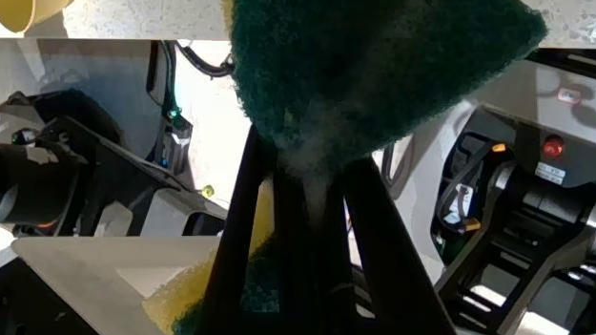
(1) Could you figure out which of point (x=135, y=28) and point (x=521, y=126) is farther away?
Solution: Point (x=521, y=126)
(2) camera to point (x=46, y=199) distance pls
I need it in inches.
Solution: 24.7 inches
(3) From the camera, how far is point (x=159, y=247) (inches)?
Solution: 16.5 inches
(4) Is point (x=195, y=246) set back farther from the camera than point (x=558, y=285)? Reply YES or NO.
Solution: NO
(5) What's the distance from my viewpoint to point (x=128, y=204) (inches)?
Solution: 24.5 inches
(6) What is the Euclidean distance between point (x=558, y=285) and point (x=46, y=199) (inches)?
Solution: 36.2 inches
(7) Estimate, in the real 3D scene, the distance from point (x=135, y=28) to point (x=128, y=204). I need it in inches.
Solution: 8.2 inches
